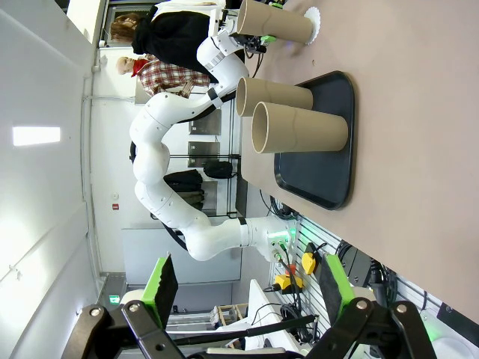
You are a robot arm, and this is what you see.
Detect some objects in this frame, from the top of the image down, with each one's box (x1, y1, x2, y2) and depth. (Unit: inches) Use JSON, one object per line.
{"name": "dark jacket", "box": [132, 5, 217, 82], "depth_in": 66.0}
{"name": "white scalloped coaster", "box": [304, 7, 321, 45], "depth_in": 20.7}
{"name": "plaid shirt", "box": [137, 55, 210, 98], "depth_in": 82.7}
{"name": "black plastic tray", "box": [274, 71, 355, 210], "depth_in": 21.4}
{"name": "black backpack", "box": [204, 161, 237, 179], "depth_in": 154.2}
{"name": "green exit sign", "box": [109, 295, 120, 304], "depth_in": 159.6}

